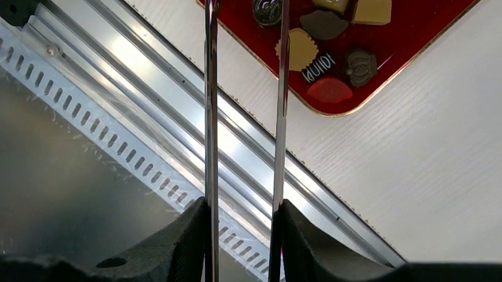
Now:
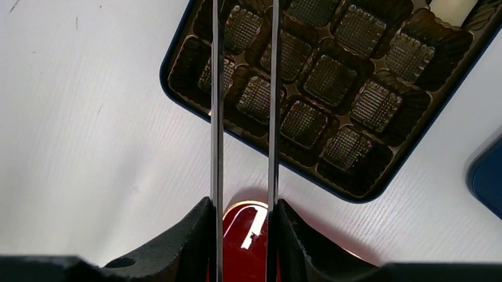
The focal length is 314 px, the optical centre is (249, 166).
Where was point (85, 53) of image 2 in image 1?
out of view
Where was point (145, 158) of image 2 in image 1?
out of view
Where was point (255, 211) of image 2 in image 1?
out of view
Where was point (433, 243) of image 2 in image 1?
out of view
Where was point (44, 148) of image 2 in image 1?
out of view
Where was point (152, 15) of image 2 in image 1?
out of view
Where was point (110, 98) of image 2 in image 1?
out of view
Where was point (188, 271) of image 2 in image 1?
on the gripper
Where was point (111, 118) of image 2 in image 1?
out of view
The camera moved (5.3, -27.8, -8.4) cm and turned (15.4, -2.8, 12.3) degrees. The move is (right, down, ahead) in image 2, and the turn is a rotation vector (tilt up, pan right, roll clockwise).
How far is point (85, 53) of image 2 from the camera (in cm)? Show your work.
Same point in image 1: out of view, so can't triangulate
Depth by eye: about 29.1 cm
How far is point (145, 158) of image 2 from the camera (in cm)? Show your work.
Same point in image 1: out of view, so can't triangulate
Depth by eye: about 30.3 cm
